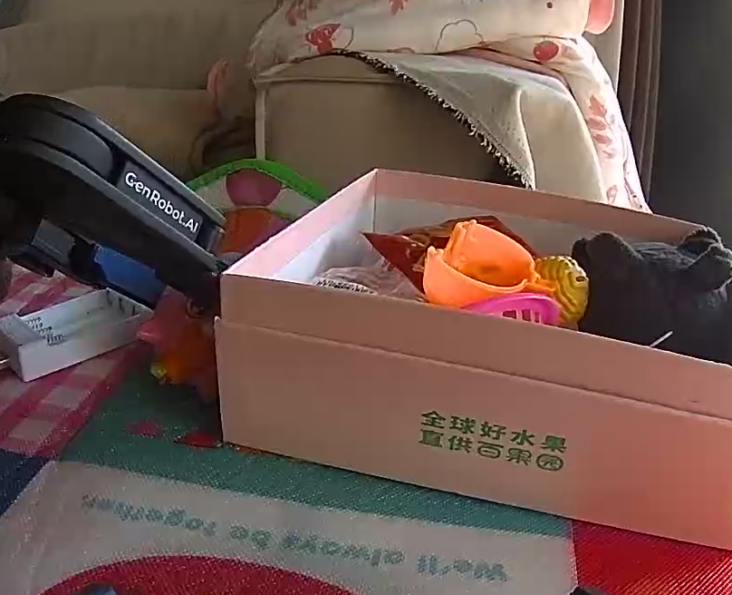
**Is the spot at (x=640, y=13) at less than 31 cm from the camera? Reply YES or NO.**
NO.

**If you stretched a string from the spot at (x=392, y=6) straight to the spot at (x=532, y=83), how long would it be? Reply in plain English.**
It's about 16.5 cm.

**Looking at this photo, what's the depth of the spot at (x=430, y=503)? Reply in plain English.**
21.8 cm from the camera.

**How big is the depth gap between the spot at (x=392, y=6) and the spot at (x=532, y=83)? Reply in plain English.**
Depth difference is 9.5 cm.

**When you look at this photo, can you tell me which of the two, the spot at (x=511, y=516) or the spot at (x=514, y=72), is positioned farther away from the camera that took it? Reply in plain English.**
My answer is the spot at (x=514, y=72).

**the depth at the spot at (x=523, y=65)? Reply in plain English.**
I'd estimate 55.1 cm.

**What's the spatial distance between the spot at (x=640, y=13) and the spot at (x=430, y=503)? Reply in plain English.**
~78.1 cm

